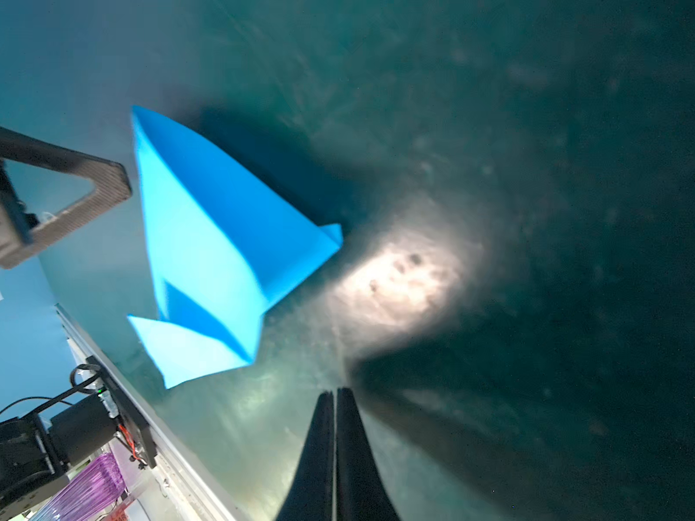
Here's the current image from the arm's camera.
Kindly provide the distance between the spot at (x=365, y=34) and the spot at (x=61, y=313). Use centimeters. Approx. 70.0 cm.
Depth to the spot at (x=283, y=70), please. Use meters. Approx. 0.073 m.
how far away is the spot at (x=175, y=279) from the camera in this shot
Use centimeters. Approx. 11.0 cm.
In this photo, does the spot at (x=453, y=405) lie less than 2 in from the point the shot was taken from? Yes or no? No.
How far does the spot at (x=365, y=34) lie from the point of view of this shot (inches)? Approx. 2.3 in.
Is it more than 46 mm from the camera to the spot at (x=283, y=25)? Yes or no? Yes.
